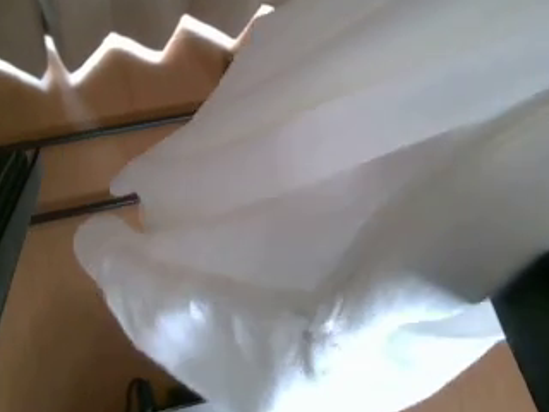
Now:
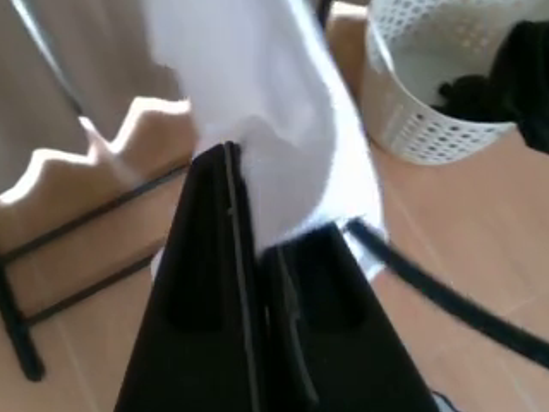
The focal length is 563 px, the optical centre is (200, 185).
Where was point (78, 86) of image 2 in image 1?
[53, 3]
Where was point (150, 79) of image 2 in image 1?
[137, 16]
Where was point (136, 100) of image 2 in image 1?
[110, 35]
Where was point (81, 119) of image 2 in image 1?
[46, 38]
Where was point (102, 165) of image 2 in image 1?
[53, 94]
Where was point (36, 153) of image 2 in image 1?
out of view
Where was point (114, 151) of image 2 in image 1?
[70, 83]
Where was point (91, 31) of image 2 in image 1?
out of view
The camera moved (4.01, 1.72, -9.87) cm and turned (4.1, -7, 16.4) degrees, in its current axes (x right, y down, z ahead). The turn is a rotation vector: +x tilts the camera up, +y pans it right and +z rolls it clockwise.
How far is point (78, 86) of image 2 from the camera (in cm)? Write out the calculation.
Same point in image 1: (53, 3)
Lens distortion: small
With the camera's turn undone = (53, 3) rotated by (-4.1, 7, -16.4) degrees = (88, 87)
Disparity in x = 88 - 78 = 10 px
Pixels from centre = 88 - 200 = -112 px
Depth = (focal length * move right - pixels from centre * move ahead) / disparity = (563 * 4.01 - (-112) * (-9.87)) / 10 = (2257.63 - 1105.44) / 10 = 1152.19 / 10 = 115.2 cm
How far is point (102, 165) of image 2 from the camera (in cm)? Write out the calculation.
Same point in image 1: (53, 94)
Lens distortion: small
With the camera's turn undone = (53, 94) rotated by (-4.1, 7, -16.4) degrees = (111, 170)
Disparity in x = 111 - 102 = 9 px, too small to triangulate
Depth ~ 141.5 cm
